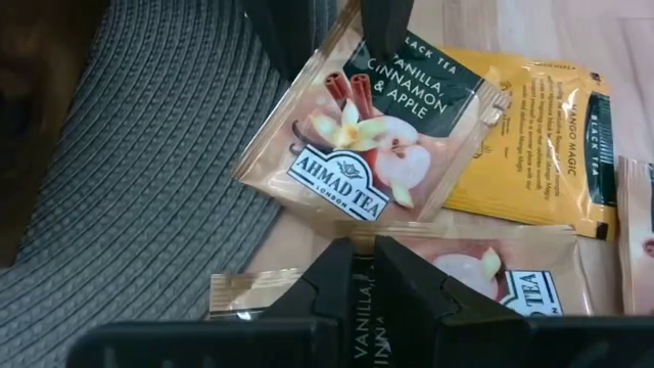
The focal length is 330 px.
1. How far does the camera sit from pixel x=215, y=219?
around 9.2 centimetres
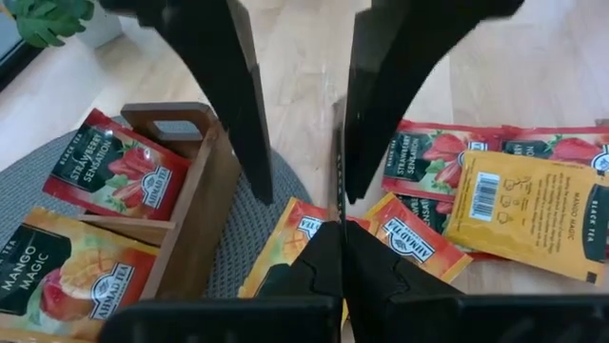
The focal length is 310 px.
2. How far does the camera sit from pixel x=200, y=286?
around 19.7 centimetres
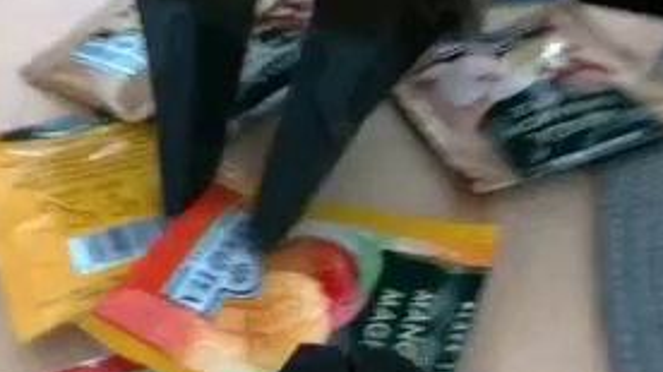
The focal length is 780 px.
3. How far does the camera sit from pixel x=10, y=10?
around 28.0 centimetres
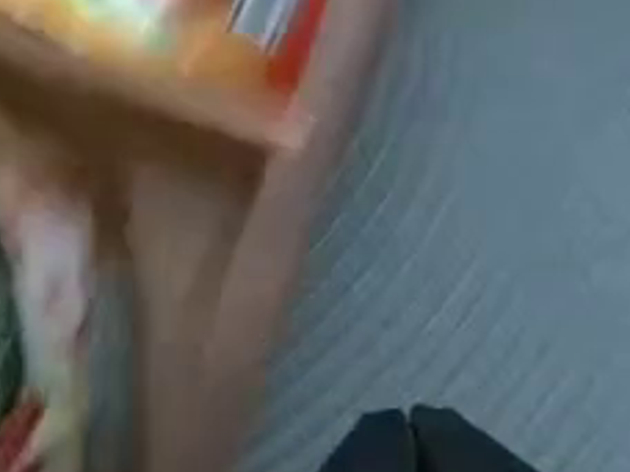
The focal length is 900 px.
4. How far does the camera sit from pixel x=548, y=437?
around 16.3 centimetres
